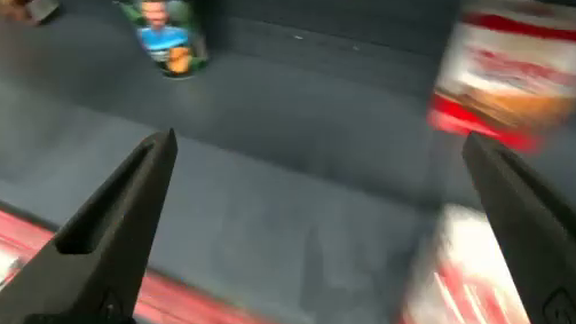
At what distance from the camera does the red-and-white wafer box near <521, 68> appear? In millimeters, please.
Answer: 342 mm.
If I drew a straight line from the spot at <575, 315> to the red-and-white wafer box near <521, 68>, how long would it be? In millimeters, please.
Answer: 334 mm.
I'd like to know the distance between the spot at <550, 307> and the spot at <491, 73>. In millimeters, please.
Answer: 325 mm.
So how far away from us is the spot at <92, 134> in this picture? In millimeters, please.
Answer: 434 mm.
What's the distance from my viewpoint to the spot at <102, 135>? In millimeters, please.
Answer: 434 mm.
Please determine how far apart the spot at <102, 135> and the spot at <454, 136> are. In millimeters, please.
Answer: 404 mm.
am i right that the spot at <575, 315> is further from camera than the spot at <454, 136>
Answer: No.
